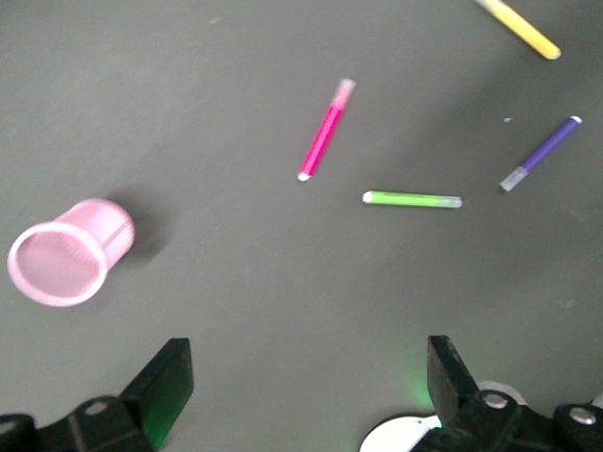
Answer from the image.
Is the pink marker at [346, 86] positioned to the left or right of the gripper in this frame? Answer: right
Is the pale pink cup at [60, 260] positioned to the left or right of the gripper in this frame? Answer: left
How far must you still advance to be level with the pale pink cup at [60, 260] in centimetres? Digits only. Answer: 30.6
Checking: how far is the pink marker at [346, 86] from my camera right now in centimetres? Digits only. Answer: 49.2
